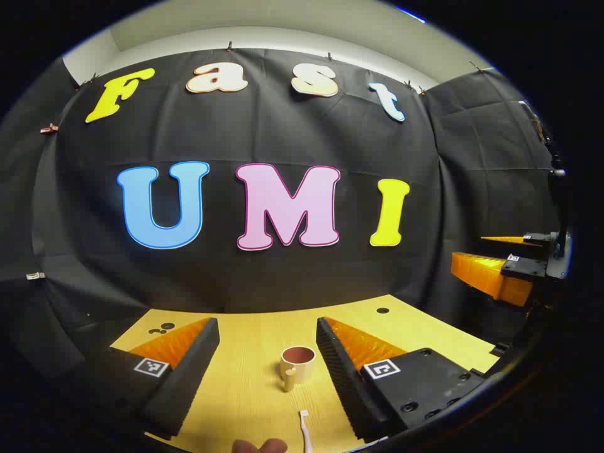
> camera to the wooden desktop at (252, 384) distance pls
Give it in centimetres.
Maybe 32.6 cm.
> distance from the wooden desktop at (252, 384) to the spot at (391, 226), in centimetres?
76.4 cm
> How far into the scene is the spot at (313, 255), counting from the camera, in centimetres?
71.2 cm or so.
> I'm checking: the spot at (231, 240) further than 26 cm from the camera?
yes
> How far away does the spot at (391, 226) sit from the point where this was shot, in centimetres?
I'd say 76.3 cm.
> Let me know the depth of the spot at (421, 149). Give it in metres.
Maybe 0.763 m.
